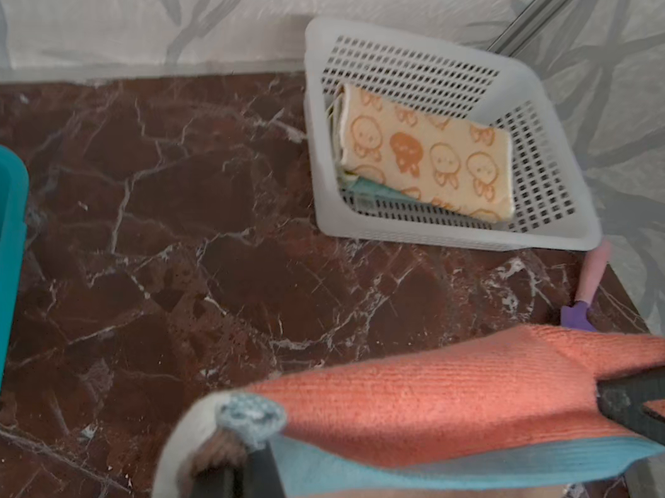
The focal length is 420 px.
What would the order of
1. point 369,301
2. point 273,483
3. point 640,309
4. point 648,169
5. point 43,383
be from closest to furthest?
point 273,483, point 43,383, point 369,301, point 648,169, point 640,309

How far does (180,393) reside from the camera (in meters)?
0.384

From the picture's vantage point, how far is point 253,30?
1.805 feet

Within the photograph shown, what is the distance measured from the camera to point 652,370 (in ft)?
0.741

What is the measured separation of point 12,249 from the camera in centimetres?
26.5

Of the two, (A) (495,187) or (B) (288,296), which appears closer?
(B) (288,296)

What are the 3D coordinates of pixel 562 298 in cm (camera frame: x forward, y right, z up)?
(66.0, 29.7, -5.7)

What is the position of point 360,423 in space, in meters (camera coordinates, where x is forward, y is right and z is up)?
(0.122, 0.006, -0.043)

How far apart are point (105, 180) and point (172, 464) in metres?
0.409

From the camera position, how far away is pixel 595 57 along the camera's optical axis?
73.8cm

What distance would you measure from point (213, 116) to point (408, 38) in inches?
10.39

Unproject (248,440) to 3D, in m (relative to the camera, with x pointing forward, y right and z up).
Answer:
(0.086, -0.017, -0.035)

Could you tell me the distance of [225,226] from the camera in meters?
0.465

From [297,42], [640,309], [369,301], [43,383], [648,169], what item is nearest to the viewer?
[43,383]

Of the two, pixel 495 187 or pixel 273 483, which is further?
pixel 495 187

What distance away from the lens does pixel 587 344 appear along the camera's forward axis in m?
0.229

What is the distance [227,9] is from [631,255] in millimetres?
694

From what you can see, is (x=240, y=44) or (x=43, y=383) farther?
(x=240, y=44)

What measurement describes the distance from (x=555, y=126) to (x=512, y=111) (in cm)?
6.2

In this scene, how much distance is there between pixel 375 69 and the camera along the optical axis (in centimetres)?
57.6

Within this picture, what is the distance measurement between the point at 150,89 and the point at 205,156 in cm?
10.9

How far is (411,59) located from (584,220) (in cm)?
27.2

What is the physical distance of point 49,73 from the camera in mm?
428
